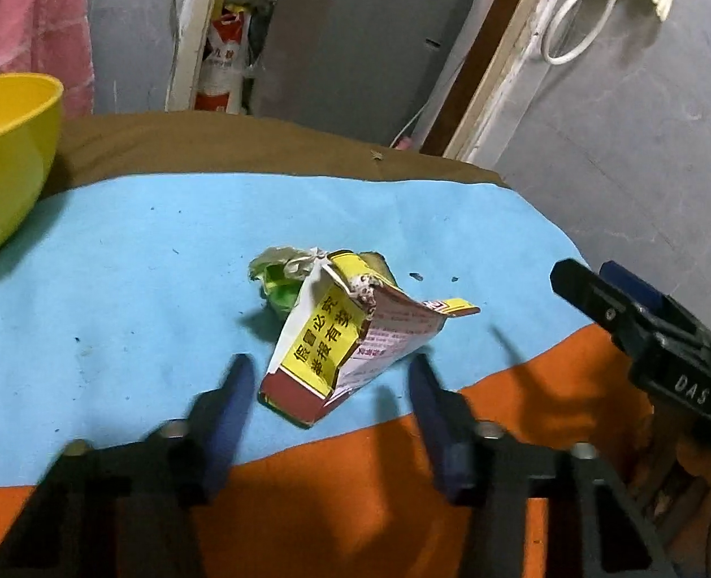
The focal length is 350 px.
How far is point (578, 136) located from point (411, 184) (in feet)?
2.429

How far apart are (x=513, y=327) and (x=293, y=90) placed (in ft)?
3.434

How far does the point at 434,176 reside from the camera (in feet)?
0.864

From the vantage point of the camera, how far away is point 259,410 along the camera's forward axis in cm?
11.4

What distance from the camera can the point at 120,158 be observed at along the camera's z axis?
16.1cm

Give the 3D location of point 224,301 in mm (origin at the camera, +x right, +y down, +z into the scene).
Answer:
(-55, 6, 138)

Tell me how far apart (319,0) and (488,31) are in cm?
49.5

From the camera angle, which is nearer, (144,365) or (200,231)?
(144,365)

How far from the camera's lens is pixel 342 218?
0.656 feet

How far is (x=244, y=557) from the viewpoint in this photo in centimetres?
7.5

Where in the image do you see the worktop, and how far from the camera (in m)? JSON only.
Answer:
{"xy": [111, 287], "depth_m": 0.117}

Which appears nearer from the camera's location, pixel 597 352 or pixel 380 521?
pixel 380 521

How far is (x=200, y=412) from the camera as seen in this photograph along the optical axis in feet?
0.267

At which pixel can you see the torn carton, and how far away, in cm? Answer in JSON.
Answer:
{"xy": [343, 344], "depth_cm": 10.6}

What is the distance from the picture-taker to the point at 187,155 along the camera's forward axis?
181mm

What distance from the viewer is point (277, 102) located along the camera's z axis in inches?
42.29

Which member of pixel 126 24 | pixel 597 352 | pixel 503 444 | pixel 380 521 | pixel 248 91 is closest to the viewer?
pixel 503 444

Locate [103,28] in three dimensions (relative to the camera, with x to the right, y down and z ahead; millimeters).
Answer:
(-390, -411, 317)

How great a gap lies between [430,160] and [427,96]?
3.330 feet
